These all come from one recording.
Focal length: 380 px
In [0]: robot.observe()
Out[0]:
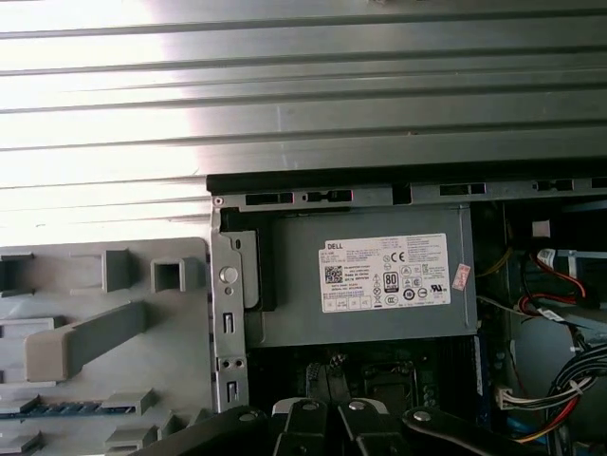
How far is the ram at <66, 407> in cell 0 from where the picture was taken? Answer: 35.4 cm
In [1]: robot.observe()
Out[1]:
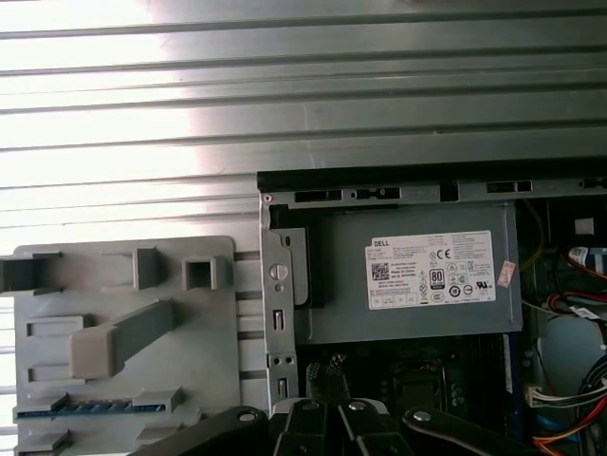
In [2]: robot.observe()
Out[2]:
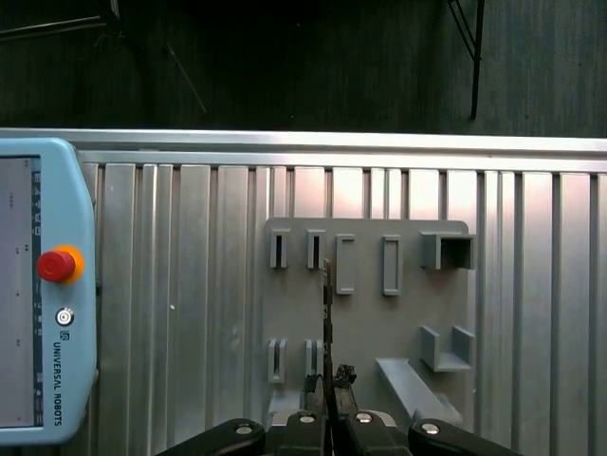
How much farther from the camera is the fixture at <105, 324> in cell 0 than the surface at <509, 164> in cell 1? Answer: 7.8 cm
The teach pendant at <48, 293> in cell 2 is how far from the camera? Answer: 35.5 cm
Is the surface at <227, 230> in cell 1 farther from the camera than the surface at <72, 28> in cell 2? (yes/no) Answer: no
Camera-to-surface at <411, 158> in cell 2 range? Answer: 39.1 cm
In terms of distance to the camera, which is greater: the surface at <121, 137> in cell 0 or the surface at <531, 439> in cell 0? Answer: the surface at <121, 137> in cell 0
